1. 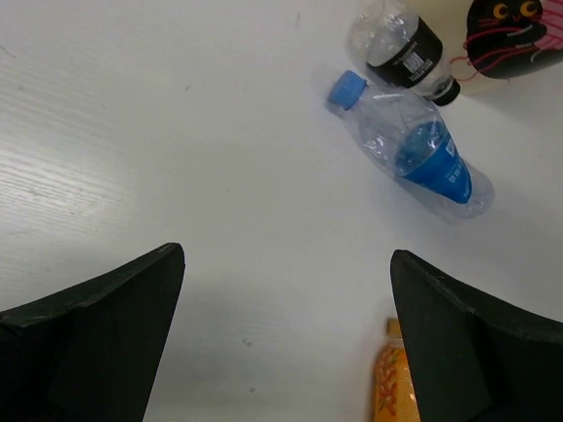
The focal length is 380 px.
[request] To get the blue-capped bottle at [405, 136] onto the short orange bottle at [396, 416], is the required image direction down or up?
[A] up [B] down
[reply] B
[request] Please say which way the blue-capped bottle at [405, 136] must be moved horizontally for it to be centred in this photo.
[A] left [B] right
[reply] A
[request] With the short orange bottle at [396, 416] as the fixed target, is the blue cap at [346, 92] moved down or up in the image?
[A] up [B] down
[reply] B
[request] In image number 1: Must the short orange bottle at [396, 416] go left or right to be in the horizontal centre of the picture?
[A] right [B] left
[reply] B
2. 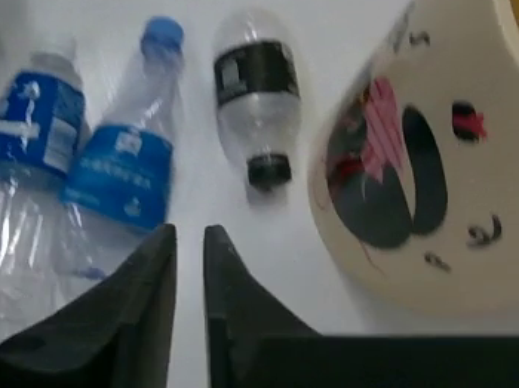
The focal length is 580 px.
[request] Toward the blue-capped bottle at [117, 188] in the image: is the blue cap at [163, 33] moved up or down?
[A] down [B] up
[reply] A
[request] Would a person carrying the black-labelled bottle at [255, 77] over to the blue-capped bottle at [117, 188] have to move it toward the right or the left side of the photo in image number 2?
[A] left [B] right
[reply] A
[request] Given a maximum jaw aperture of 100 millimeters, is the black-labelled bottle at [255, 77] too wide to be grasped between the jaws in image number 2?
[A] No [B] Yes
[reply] A
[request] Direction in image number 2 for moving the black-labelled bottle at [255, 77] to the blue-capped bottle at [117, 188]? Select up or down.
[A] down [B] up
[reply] A
